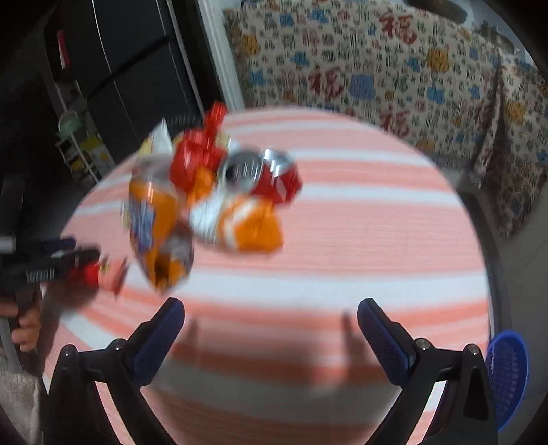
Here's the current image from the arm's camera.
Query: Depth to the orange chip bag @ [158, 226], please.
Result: About 14.0 centimeters.
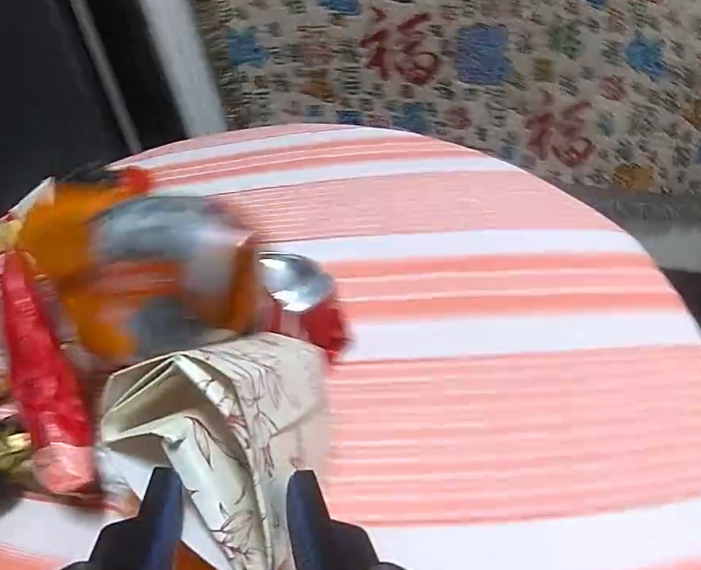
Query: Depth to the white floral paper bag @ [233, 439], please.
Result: About 11.8 centimeters.
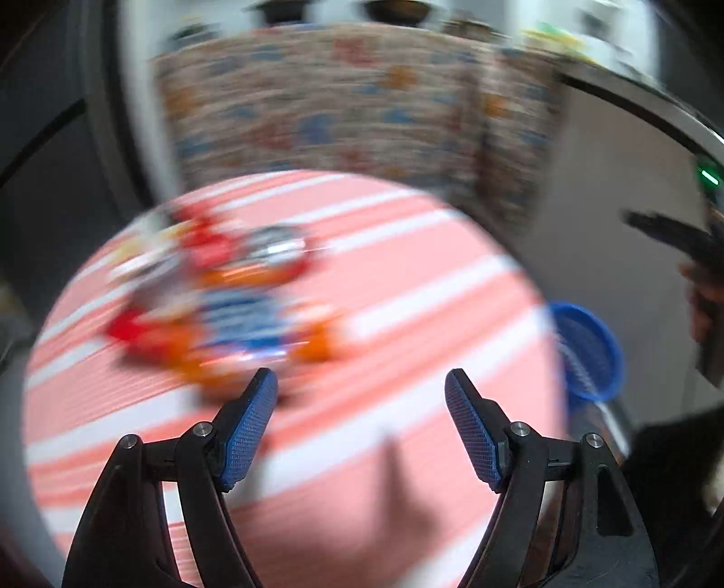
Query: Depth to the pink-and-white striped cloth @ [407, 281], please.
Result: About 31.5 centimeters.
